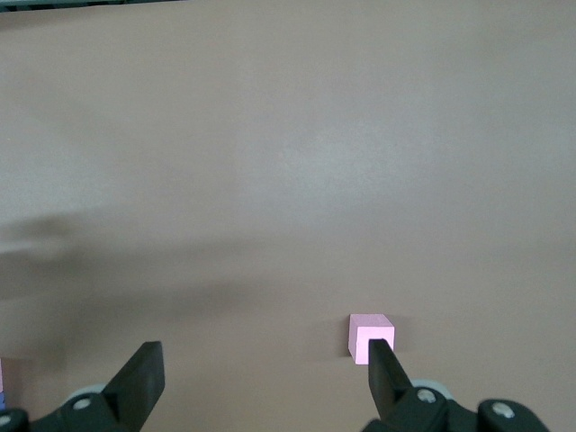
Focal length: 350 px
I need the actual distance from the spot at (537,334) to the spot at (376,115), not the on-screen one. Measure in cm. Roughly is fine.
about 48 cm

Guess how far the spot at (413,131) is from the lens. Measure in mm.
about 587 mm

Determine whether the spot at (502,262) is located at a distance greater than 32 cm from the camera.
yes

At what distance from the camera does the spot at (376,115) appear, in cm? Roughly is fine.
about 58 cm

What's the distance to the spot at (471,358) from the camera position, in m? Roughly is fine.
about 0.62 m

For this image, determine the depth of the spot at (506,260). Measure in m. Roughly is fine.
about 0.61 m

